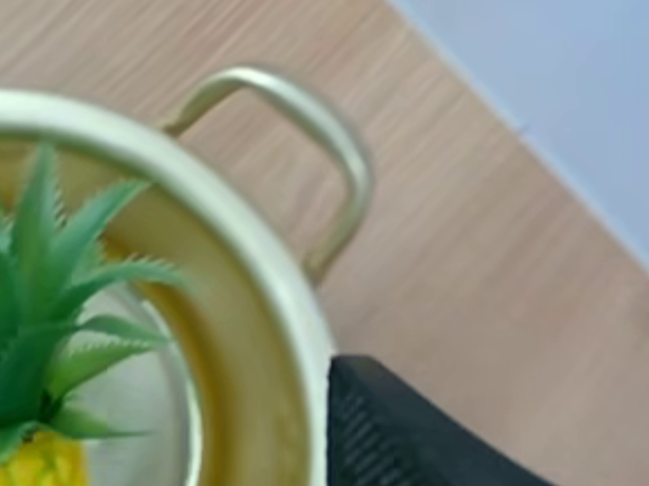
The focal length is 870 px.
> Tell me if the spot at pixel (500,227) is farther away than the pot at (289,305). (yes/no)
yes
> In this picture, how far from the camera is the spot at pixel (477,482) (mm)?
Somewhere near 83 mm.
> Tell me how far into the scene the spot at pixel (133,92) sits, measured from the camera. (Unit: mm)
285 mm or so.
